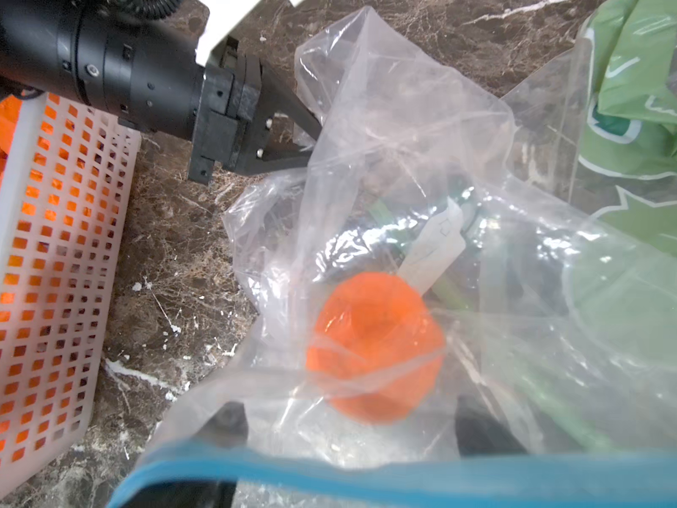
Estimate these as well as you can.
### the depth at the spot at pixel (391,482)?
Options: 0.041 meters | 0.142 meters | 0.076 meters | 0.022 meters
0.076 meters

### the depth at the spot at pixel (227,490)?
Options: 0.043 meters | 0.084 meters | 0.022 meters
0.084 meters

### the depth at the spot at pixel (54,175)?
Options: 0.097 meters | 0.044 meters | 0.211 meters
0.211 meters

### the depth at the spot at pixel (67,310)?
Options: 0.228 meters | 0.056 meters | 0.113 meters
0.228 meters

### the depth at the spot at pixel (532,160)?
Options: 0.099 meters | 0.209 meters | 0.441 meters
0.209 meters

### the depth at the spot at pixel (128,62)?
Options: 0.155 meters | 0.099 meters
0.155 meters

